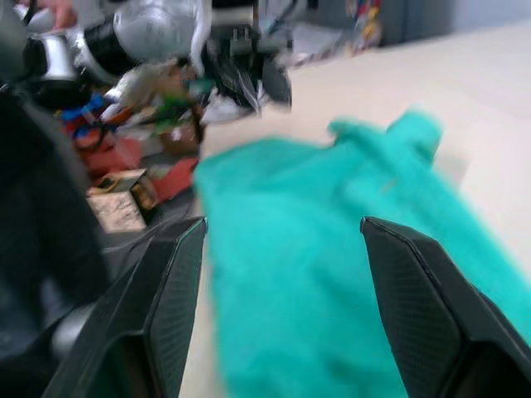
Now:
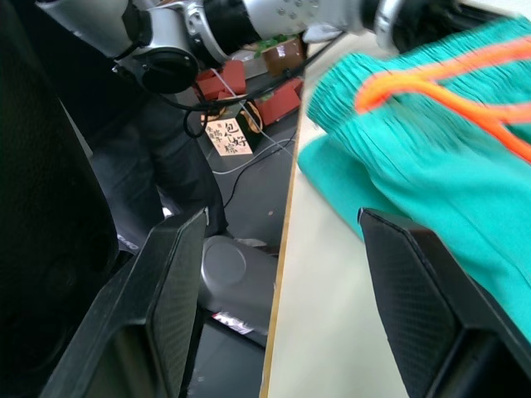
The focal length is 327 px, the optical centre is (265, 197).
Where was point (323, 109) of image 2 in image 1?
[213, 164]
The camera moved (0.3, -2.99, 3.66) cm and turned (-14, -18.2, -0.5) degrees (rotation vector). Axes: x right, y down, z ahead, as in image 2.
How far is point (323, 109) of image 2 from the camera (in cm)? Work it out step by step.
Same point in image 1: (213, 164)
Lens distortion: small
Without the rotation = (213, 164) rotated by (14, 18.2, 0.5) degrees = (319, 79)
Disparity in y = 79 - 109 = -30 px
Pixels from centre = 79 - 197 = -118 px
Depth = (focal length · move down - pixels from centre · move ahead) / disparity = (327 · (-2.99) - (-118) · 3.66) / (-30) = (-977.73 - (-431.88)) / (-30) = -545.85 / (-30) = 18.2 cm
